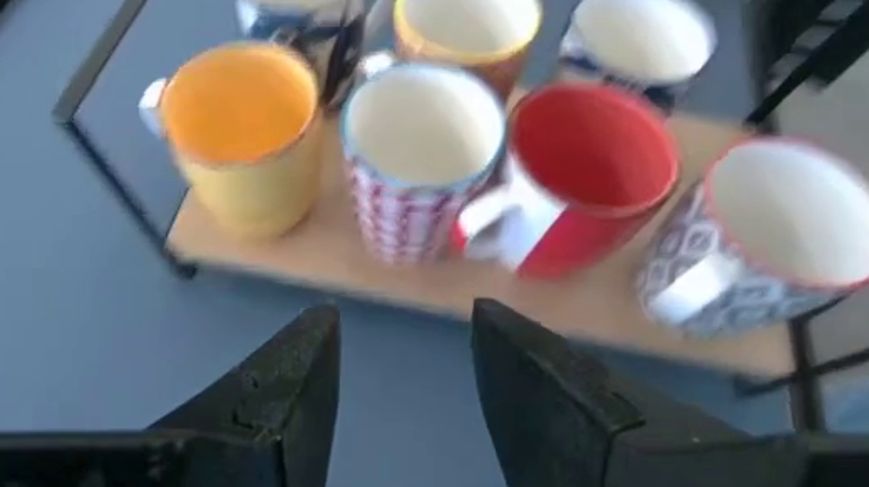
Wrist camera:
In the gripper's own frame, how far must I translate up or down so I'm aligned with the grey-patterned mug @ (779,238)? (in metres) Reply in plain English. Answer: The up/down offset of the grey-patterned mug @ (779,238) from the tool axis, in gripper coordinates, is 0.046 m down.
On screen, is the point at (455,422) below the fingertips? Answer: Yes.
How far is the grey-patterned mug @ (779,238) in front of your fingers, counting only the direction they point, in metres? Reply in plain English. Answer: Moving straight along its axis, the tool tip reaches the level of the grey-patterned mug @ (779,238) after 0.165 m.
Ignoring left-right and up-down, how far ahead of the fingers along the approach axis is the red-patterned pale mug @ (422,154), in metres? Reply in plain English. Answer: The axial distance from the jaws to the red-patterned pale mug @ (422,154) is 0.182 m.
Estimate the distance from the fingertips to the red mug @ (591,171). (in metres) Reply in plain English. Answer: The gap from the gripper tips to the red mug @ (591,171) is around 0.239 m.
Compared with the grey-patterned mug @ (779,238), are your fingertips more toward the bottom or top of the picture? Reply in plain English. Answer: The fingertips are closer to the bottom edge than the grey-patterned mug @ (779,238).
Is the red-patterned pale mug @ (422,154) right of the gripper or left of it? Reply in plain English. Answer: To line up with the red-patterned pale mug @ (422,154), the gripper must shift right.
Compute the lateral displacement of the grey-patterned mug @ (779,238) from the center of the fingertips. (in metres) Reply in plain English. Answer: Taken left-right from the claw, the grey-patterned mug @ (779,238) is located 0.209 m right.
